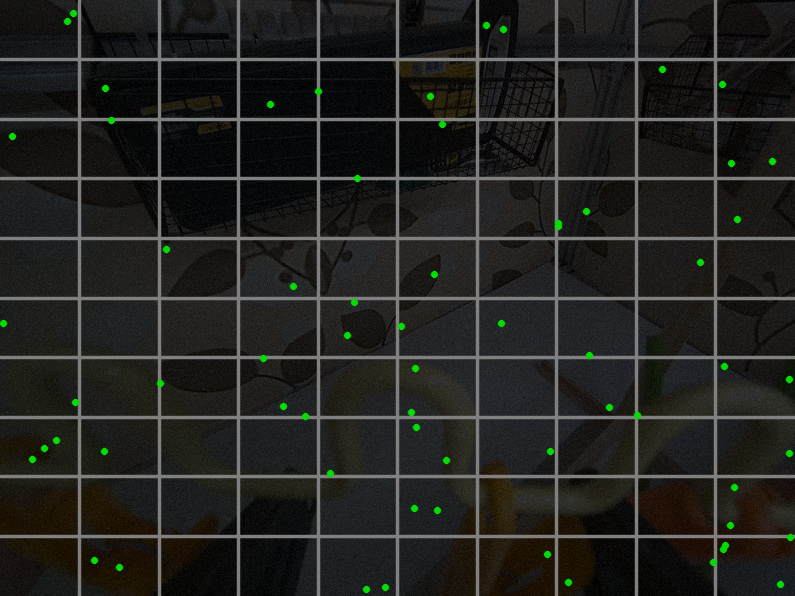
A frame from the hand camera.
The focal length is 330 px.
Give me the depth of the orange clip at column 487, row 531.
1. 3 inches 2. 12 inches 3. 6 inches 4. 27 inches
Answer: 1.
